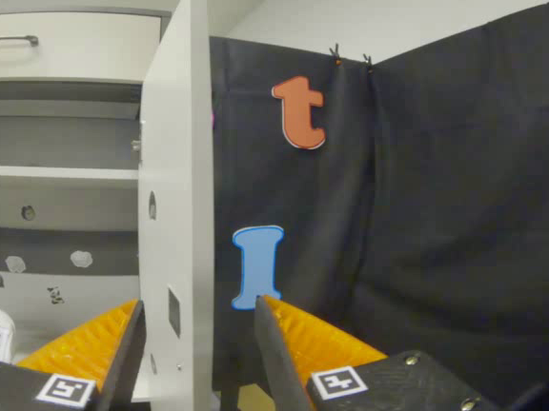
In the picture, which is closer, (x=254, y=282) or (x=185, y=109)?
(x=185, y=109)

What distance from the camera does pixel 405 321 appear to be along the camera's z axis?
850 millimetres

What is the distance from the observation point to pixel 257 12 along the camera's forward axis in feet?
6.08

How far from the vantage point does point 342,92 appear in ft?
3.25

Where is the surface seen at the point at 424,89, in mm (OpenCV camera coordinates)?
(532, -407, 881)

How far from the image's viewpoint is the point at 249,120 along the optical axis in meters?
0.82

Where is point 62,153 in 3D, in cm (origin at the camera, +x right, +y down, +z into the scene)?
(-45.2, -12.2, 53.3)

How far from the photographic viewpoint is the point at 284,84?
88.5cm

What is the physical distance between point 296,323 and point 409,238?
2.859 feet

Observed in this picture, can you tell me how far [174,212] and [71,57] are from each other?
34.7 cm

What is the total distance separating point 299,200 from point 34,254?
712 mm

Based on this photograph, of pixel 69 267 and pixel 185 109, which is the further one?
pixel 69 267

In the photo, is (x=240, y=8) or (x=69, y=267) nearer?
(x=69, y=267)

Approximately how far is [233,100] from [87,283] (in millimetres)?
668

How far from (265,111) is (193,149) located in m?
0.72

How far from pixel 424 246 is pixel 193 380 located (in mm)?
838

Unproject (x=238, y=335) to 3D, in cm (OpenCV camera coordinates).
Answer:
(-8.1, 43.3, 82.4)

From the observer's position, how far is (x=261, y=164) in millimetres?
834

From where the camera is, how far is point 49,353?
78 millimetres

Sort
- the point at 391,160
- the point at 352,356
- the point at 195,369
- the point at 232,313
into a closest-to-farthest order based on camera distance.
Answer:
the point at 352,356, the point at 195,369, the point at 232,313, the point at 391,160

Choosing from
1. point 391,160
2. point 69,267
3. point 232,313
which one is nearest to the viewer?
point 69,267

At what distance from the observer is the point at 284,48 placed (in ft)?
3.06

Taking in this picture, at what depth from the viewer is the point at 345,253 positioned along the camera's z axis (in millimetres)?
962
